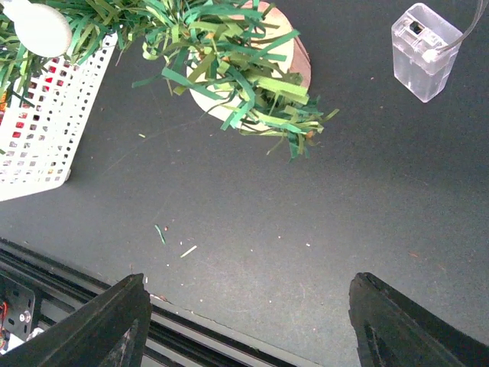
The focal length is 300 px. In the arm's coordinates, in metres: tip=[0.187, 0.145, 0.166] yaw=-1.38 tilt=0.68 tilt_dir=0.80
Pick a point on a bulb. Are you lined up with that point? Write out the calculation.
Bulb: pixel (43, 30)
Spot straight below the gripper: (333, 242)
Offset right in the image ~ -0.053 m
Offset up in the image ~ 0.080 m
Image right, in the arm's axes = (cos(yaw), sin(yaw)) = (cos(-1.38), sin(-1.38)) = (0.190, -0.982)
Image up, in the arm's axes = (-sin(yaw), cos(yaw)) = (0.982, 0.190)
Move = offset right * image right + offset up * image up = -0.053 * (0.190, -0.982) + 0.080 * (0.982, 0.190) = (0.068, 0.067) m
Target = tip + move = (0.187, 0.145) + (0.068, 0.067) = (0.255, 0.212) m
Distance to move = sqrt(0.068**2 + 0.067**2) = 0.095 m
Lined up (within 0.02 m)? 0.095 >= 0.02, so no
